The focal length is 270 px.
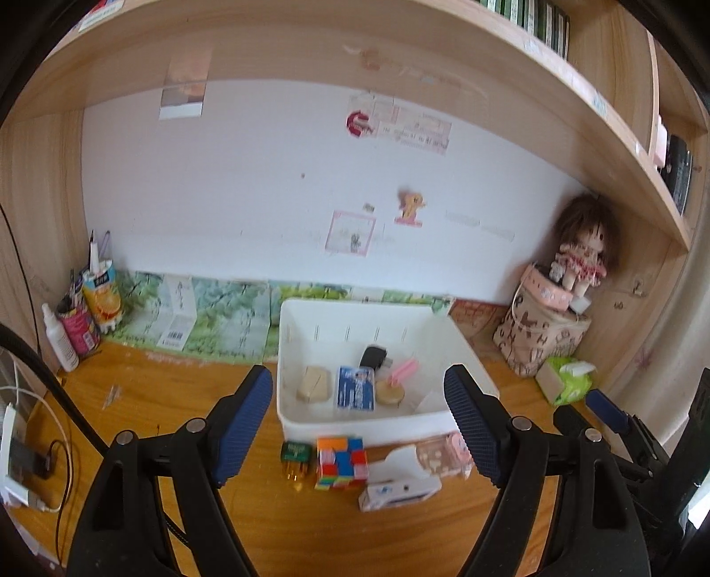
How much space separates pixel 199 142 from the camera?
0.320 meters

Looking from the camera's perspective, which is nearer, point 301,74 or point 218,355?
point 301,74

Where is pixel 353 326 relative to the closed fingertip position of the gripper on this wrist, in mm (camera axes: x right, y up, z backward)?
(-4, -21, -378)

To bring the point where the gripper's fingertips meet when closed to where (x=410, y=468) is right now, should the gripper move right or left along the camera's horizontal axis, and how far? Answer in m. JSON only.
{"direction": "right", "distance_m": 0.071}

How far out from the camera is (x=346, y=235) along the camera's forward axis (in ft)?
1.457

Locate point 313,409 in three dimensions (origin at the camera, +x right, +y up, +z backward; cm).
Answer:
(-6.2, -16.7, -37.7)

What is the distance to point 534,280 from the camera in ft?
1.589

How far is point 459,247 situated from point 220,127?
0.463m

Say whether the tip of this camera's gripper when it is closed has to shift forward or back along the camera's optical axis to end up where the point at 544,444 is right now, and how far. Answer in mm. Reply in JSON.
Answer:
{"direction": "back", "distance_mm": 71}

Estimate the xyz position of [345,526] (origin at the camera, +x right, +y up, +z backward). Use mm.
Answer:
(-12, -270, -236)

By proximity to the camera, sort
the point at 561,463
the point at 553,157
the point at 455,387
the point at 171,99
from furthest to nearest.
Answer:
1. the point at 553,157
2. the point at 171,99
3. the point at 455,387
4. the point at 561,463

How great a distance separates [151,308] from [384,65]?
621 millimetres

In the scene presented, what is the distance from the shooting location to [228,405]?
0.273 feet

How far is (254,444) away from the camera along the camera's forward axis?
12.11 inches

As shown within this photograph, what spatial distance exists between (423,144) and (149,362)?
58.2cm

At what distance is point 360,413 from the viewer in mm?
357

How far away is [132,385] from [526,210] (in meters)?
0.785

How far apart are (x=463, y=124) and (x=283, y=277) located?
0.405 m

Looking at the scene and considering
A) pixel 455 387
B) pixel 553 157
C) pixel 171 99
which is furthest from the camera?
pixel 553 157

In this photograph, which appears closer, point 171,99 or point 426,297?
point 171,99

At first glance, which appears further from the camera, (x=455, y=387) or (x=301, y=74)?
(x=301, y=74)

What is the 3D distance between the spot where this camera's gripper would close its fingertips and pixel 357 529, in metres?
0.261

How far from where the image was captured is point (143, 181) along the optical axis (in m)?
0.328

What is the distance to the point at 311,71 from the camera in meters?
0.289

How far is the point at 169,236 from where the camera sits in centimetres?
39.0

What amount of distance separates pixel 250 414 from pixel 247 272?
403 mm

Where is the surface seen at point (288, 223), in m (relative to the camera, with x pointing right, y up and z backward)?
(-0.108, 0.118, -0.418)
